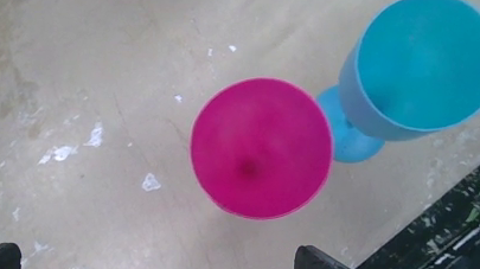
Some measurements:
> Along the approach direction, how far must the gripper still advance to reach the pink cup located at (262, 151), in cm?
17.2 cm
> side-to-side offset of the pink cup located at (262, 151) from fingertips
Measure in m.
Right: 0.071 m
